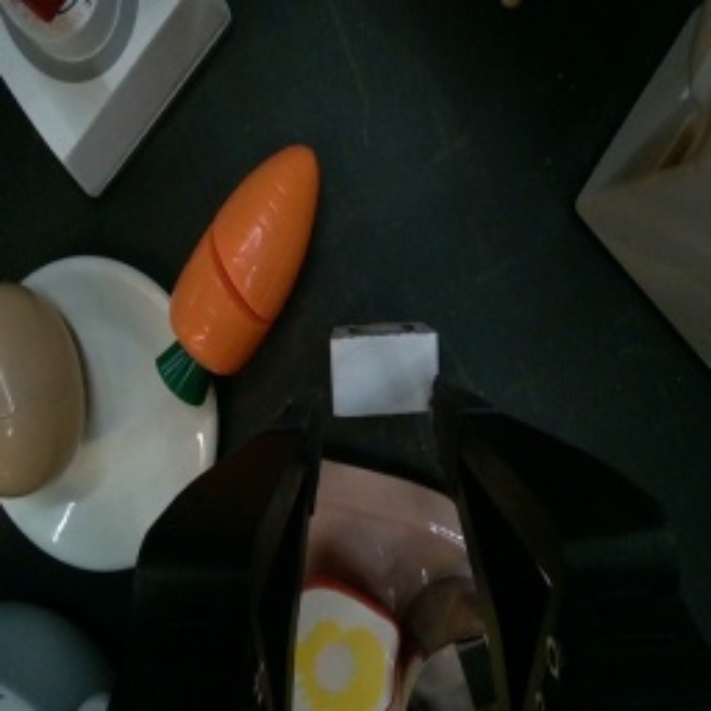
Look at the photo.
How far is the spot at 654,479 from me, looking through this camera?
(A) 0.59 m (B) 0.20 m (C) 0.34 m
(B) 0.20 m
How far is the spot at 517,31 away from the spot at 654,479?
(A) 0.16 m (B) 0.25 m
(A) 0.16 m
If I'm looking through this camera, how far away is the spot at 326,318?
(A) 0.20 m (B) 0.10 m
(A) 0.20 m
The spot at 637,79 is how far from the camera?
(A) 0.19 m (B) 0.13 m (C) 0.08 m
(A) 0.19 m
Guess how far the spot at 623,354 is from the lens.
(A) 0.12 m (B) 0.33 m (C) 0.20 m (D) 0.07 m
(C) 0.20 m
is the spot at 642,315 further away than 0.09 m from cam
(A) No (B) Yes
(B) Yes
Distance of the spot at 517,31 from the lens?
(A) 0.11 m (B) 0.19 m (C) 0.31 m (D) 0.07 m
(B) 0.19 m
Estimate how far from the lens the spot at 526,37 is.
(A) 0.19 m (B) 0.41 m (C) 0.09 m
(A) 0.19 m
